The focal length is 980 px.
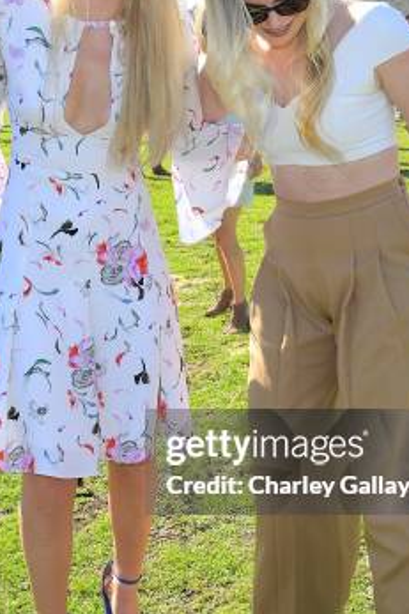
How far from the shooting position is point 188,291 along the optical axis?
6.96 meters

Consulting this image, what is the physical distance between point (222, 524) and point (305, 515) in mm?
1197

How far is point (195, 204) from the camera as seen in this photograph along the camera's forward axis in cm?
297

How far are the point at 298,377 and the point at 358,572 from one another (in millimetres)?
1242

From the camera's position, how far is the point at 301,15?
2.24 m

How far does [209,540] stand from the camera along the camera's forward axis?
3650mm

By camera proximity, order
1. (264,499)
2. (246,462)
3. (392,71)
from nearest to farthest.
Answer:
(392,71) < (264,499) < (246,462)

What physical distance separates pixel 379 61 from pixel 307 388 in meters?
0.83

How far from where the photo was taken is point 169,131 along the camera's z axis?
2636 millimetres

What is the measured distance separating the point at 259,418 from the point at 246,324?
3.39m

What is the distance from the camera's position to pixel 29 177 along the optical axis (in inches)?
101

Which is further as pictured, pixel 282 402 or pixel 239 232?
pixel 239 232

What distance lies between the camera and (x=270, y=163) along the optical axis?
8.14ft

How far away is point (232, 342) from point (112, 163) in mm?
3296

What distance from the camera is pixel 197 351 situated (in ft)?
18.6

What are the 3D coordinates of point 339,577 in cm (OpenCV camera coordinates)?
(38, 76, 275)

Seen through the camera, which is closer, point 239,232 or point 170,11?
point 170,11

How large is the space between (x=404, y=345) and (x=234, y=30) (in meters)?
0.84

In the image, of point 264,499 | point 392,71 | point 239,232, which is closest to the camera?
point 392,71

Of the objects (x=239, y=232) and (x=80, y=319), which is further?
(x=239, y=232)

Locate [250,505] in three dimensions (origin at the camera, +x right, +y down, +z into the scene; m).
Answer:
(0.18, 0.79, 3.93)

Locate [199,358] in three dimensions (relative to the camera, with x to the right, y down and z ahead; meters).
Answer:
(-0.03, 0.29, 5.55)

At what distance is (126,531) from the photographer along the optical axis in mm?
2929
